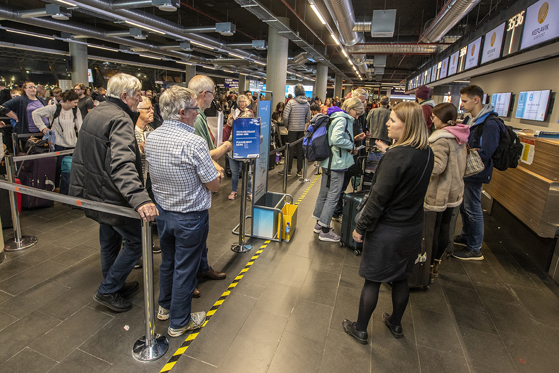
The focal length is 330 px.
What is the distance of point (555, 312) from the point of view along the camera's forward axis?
115 inches

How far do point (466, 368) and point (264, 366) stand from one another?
1.37 m

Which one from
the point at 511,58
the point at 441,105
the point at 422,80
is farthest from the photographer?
the point at 422,80

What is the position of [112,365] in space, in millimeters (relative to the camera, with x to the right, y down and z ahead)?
(-1066, 1143, 2096)

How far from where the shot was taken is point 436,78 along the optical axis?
12.2 m

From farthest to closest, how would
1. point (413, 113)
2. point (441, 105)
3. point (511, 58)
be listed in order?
point (511, 58) → point (441, 105) → point (413, 113)

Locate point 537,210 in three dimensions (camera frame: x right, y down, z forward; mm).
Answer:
(2852, 260, 3633)

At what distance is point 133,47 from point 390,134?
47.5 feet

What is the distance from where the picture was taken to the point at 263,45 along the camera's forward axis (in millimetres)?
12203

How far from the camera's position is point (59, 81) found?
14.7 meters

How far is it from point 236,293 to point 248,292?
0.10 metres

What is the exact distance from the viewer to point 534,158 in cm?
391

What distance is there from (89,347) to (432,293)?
9.48 ft

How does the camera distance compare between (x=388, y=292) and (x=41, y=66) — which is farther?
(x=41, y=66)

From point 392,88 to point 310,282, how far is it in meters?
32.2

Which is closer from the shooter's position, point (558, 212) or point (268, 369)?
point (268, 369)

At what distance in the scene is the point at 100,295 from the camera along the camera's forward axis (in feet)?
8.71

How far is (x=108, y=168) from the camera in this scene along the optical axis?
7.54 feet

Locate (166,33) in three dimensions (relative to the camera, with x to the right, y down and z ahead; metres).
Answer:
(-3.59, -4.85, 10.45)

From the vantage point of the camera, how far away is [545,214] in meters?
3.47

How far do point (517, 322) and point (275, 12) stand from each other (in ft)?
38.0

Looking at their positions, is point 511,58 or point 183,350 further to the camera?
point 511,58

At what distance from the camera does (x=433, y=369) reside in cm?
221
